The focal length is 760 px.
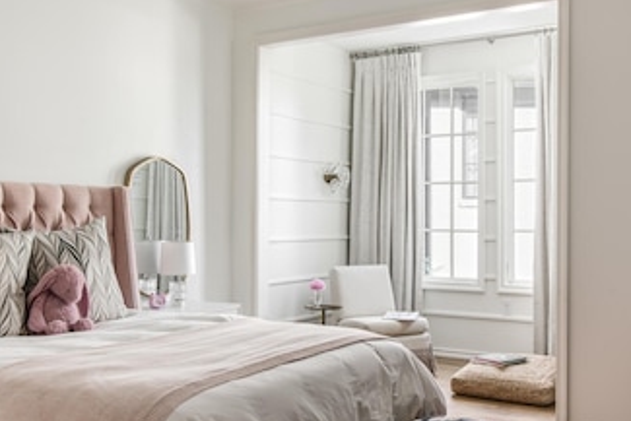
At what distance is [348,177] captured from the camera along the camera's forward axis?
7.03m

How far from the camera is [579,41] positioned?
14.0 feet

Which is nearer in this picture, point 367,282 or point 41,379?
point 41,379

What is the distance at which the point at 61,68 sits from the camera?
14.7ft

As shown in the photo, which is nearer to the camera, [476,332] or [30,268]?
[30,268]

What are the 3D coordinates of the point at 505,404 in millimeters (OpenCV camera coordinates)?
(1284, 1309, 5018)

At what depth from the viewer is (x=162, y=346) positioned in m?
3.10

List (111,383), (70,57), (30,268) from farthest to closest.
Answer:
(70,57), (30,268), (111,383)

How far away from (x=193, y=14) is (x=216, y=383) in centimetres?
352

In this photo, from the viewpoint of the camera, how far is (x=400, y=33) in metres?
6.40

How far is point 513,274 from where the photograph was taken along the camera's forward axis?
21.1ft

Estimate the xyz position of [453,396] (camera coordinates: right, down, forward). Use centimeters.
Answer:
(97, 131, 526)

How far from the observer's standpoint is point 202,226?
5450 millimetres

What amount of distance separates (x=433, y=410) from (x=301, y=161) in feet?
10.9

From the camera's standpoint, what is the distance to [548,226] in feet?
19.9

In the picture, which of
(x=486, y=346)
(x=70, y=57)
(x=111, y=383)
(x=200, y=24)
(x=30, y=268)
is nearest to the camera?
(x=111, y=383)

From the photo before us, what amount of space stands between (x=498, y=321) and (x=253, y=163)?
2.52m

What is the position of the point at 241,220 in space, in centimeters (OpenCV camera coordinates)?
(-54, 8, 568)

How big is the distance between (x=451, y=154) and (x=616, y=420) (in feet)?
10.6

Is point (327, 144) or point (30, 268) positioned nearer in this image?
point (30, 268)

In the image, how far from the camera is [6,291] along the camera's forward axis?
137 inches

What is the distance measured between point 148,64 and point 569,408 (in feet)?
11.0

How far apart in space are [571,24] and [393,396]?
7.94 ft
